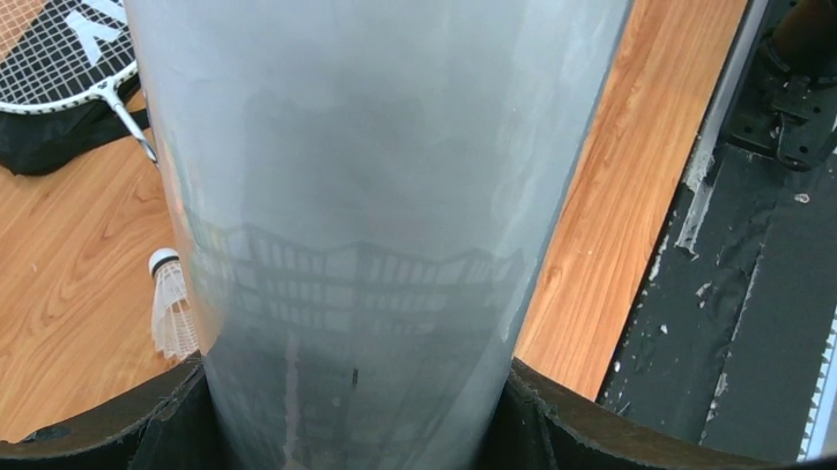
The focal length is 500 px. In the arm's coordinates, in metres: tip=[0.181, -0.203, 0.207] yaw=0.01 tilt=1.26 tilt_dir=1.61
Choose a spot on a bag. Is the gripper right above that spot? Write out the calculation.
Bag: pixel (31, 143)
Spot straight below the gripper: (354, 340)
Offset right in the image ≈ -0.275 m
Offset up in the image ≈ 0.207 m
Image right, in the arm's axes = (cos(yaw), sin(yaw)) = (cos(0.01), sin(0.01)) = (1.000, 0.010)
Image up, in the arm's axes = (-sin(yaw), cos(yaw)) = (-0.010, 1.000)
Move = offset right × image right + offset up × image up = -0.275 × (1.000, 0.010) + 0.207 × (-0.010, 1.000) = (-0.277, 0.204) m
Target = tip + move = (0.181, -0.203) + (-0.277, 0.204) = (-0.096, 0.001) m
Distance to move = √((-0.277)² + 0.204²) = 0.344 m
Lined up (within 0.02 m)? 0.344 ≥ 0.02, so no
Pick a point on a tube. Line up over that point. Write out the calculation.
Tube: pixel (372, 121)
Spot straight below the gripper: (354, 340)
Offset right in the image ≈ 0.011 m
Offset up in the image ≈ -0.001 m
Image right, in the arm's axes = (cos(yaw), sin(yaw)) = (cos(0.01), sin(0.01)) = (1.000, 0.010)
Image up, in the arm's axes = (-sin(yaw), cos(yaw)) = (-0.010, 1.000)
Move = offset right × image right + offset up × image up = 0.011 × (1.000, 0.010) + (-0.001) × (-0.010, 1.000) = (0.011, -0.001) m
Target = tip + move = (0.181, -0.203) + (0.011, -0.001) = (0.192, -0.204) m
Distance to move = √(0.011² + (-0.001)²) = 0.011 m
Lined up before moving (within 0.02 m)? 0.011 < 0.02, so yes
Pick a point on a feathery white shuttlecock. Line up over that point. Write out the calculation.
Feathery white shuttlecock: pixel (175, 332)
Spot straight below the gripper: (354, 340)
Offset right in the image ≈ -0.131 m
Offset up in the image ≈ 0.048 m
Image right, in the arm's axes = (cos(yaw), sin(yaw)) = (cos(0.01), sin(0.01)) = (1.000, 0.010)
Image up, in the arm's axes = (-sin(yaw), cos(yaw)) = (-0.010, 1.000)
Move = offset right × image right + offset up × image up = -0.131 × (1.000, 0.010) + 0.048 × (-0.010, 1.000) = (-0.131, 0.047) m
Target = tip + move = (0.181, -0.203) + (-0.131, 0.047) = (0.050, -0.156) m
Distance to move = √((-0.131)² + 0.047²) = 0.139 m
Lined up before moving (within 0.02 m)? 0.139 ≥ 0.02, so no
